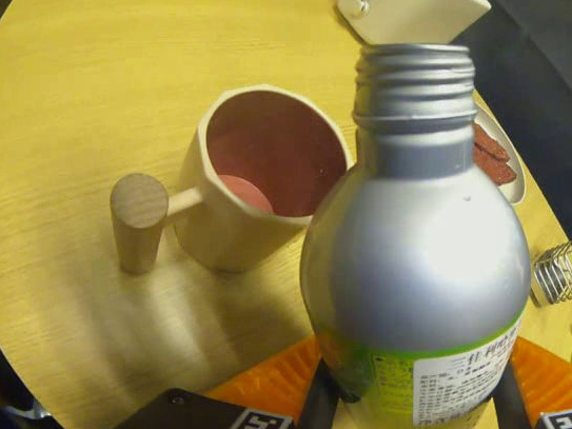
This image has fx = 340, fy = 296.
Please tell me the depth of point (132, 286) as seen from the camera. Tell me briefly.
About 8.6 inches.
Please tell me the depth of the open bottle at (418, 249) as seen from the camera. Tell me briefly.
About 2.6 inches.
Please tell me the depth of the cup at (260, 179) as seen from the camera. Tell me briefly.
About 10.1 inches.
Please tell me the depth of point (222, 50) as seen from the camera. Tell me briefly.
About 14.0 inches.
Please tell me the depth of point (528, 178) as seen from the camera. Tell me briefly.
About 19.6 inches.
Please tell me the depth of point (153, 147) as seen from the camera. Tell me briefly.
About 10.8 inches.
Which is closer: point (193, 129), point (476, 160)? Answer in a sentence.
Point (193, 129) is nearer.
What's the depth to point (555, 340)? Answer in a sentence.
The camera is 13.0 inches from point (555, 340).
